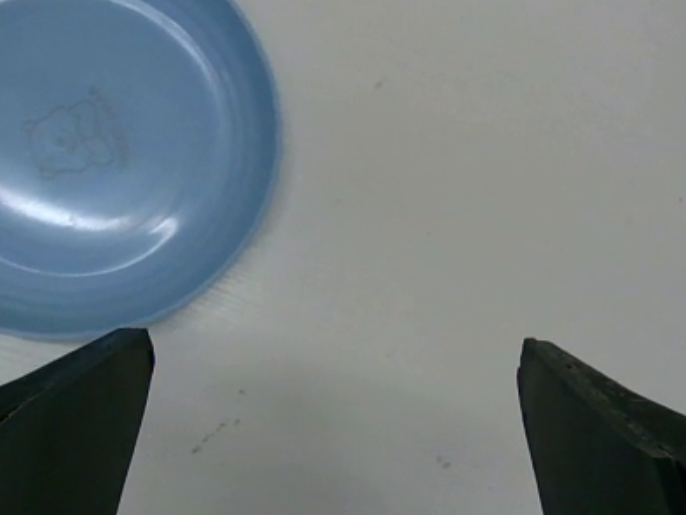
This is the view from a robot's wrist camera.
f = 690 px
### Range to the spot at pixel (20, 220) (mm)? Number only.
324

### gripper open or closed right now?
It's open, with a wide gap between the two dark fingers.

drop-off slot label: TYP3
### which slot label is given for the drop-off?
The drop-off slot label is TYP3.

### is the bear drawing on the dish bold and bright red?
No, it's a faint outline.

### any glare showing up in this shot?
Yes, there are bright reflections on the shiny dish.

